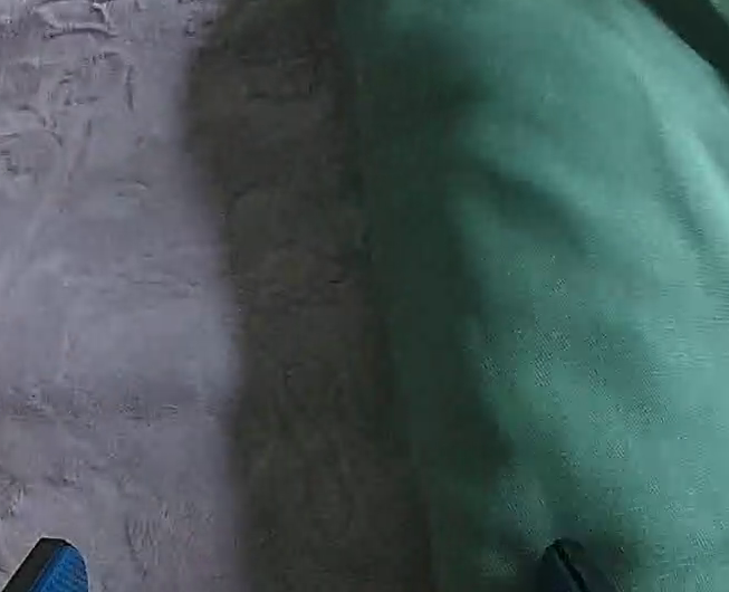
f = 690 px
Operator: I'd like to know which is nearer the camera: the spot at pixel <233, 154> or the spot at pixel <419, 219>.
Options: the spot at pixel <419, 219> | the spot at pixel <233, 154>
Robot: the spot at pixel <419, 219>
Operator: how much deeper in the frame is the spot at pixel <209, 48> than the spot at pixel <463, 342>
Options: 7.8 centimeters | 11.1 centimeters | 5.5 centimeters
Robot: 7.8 centimeters
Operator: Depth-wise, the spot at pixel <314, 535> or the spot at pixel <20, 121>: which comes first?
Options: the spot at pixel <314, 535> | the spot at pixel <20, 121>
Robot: the spot at pixel <314, 535>
